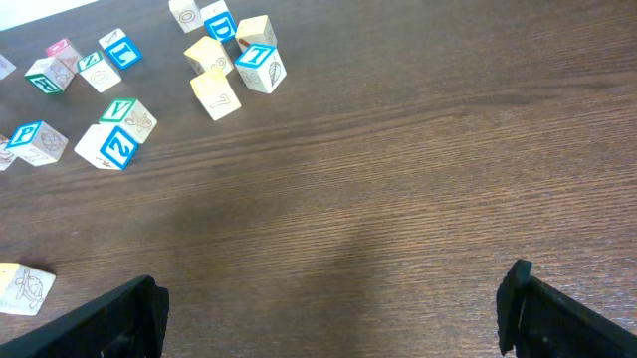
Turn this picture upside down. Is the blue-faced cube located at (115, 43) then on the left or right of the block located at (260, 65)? right
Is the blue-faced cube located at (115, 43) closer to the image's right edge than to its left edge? no
